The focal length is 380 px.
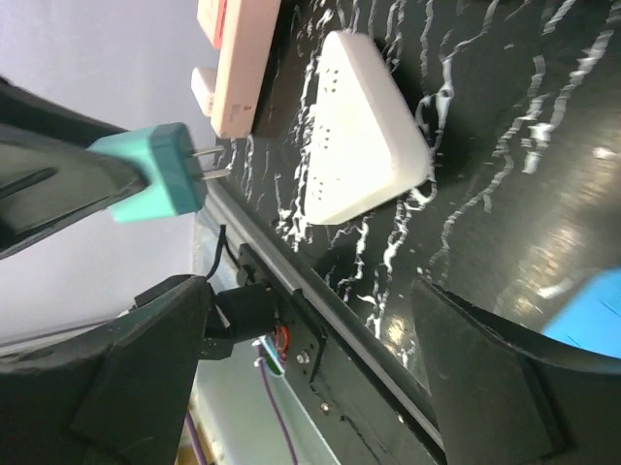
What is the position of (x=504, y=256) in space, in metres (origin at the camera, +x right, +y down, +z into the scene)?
(0.111, 0.012, 0.222)

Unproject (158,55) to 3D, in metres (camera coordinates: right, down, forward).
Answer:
(-0.219, -0.254, 0.529)

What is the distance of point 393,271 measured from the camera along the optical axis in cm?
30.0

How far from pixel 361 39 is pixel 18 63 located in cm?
44.1

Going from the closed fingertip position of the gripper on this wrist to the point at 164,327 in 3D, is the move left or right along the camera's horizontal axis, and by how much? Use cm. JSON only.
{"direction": "left", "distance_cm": 4.0}

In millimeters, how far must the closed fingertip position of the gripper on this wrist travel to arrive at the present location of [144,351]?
70

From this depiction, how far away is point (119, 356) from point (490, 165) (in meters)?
0.21

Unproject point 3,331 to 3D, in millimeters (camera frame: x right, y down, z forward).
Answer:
(-524, 161, 634)

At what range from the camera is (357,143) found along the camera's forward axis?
25.9cm

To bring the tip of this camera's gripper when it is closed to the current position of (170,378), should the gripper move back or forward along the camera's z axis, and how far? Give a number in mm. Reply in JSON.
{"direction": "back", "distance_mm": 39}

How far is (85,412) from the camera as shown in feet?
0.23

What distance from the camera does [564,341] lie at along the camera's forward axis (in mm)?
184

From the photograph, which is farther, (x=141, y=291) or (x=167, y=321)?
(x=141, y=291)

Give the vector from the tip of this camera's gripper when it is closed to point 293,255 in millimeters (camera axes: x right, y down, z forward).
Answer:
(-22, 2, 278)

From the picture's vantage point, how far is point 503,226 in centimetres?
22.0

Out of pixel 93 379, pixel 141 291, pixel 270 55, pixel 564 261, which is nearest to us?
pixel 93 379

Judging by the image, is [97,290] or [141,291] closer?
[97,290]

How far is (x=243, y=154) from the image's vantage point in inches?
19.72

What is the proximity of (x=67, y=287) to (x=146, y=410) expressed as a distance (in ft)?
2.22

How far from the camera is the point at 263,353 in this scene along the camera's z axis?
0.52 metres

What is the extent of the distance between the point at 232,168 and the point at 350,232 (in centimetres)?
26.5

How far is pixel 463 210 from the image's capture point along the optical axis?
0.791 ft

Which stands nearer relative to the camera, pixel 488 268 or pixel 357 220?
pixel 488 268

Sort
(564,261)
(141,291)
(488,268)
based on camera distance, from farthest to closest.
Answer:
(141,291) → (488,268) → (564,261)

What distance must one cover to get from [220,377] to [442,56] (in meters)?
0.64

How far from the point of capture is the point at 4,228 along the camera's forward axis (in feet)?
0.54

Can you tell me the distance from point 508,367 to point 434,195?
19.5 centimetres
